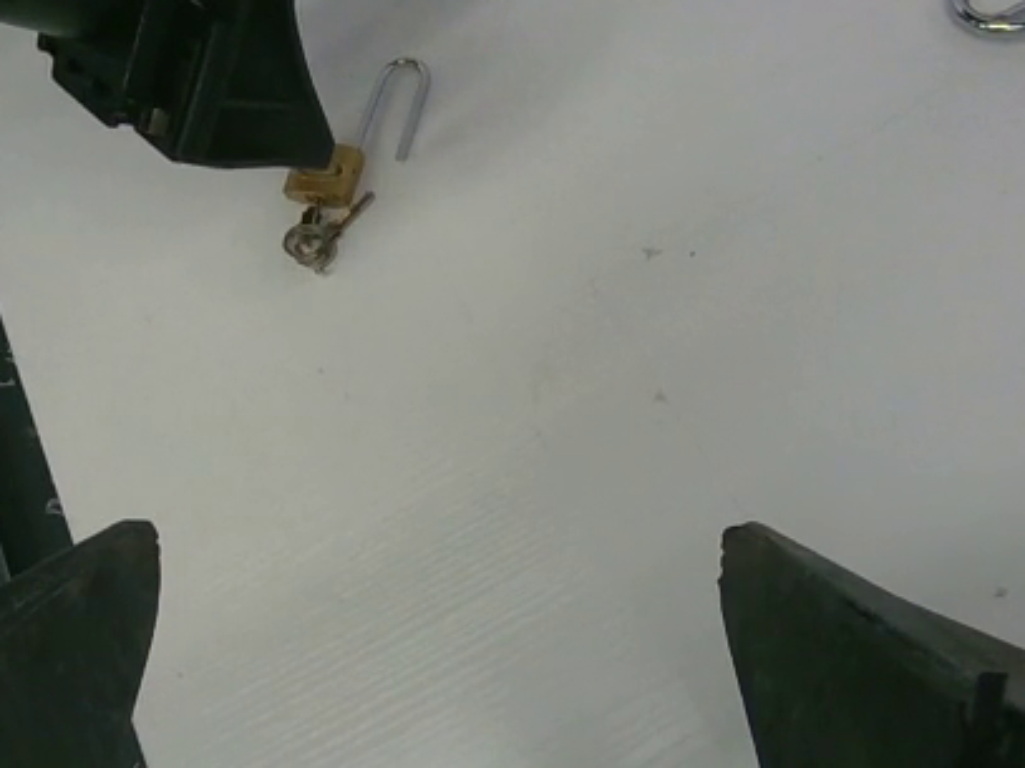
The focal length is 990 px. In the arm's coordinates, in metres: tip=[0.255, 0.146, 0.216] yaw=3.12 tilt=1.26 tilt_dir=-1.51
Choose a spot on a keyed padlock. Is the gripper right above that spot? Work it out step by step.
Keyed padlock: pixel (328, 187)
Going straight down, the gripper lands at: (600, 701)
Error right in the picture ~ -0.102 m
Error up in the picture ~ 0.215 m
Picture right, in the arm's axes = (cos(yaw), sin(yaw)) = (cos(3.12), sin(3.12)) = (-1.000, 0.022)
Picture up, in the arm's axes = (-sin(yaw), cos(yaw)) = (-0.022, -1.000)
Move = error right * picture right + error up * picture up = -0.102 * (-1.000, 0.022) + 0.215 * (-0.022, -1.000) = (0.097, -0.217) m
Target = tip + move = (0.255, 0.146) + (0.097, -0.217) = (0.352, -0.071) m
Distance to move = sqrt(0.097**2 + (-0.217)**2) = 0.238 m
Lined up (within 0.02 m)? 0.238 >= 0.02, so no
